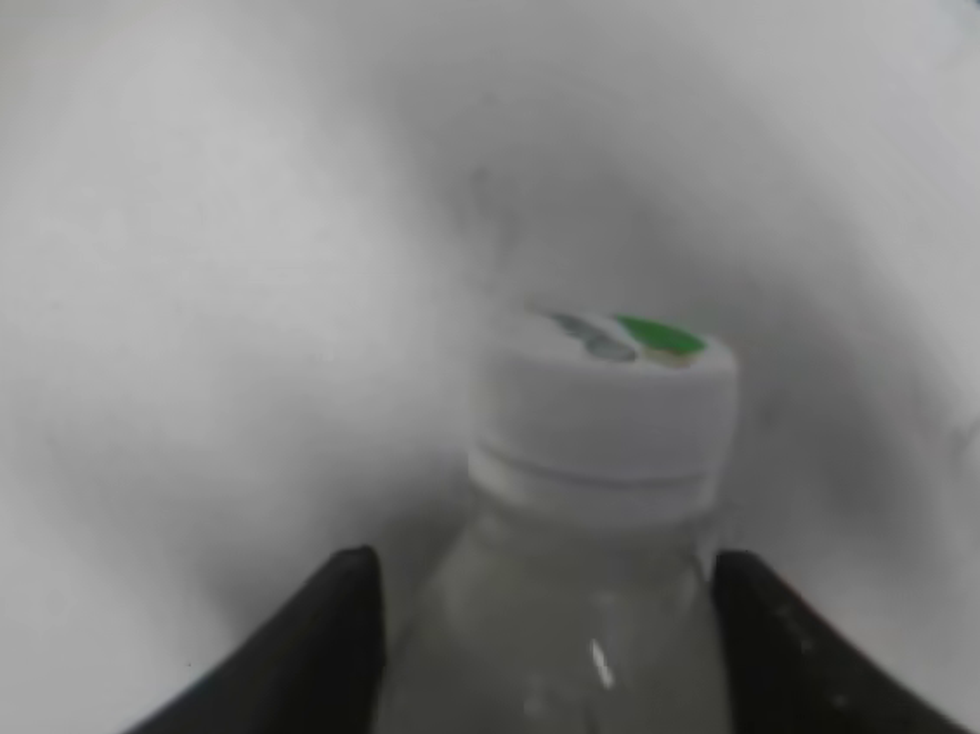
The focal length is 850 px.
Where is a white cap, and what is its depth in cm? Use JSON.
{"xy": [602, 412], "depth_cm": 12.1}
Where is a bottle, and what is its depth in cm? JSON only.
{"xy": [552, 701], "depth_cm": 11.6}
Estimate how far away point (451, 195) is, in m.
0.125
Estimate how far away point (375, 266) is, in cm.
12.7
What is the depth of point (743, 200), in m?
0.128
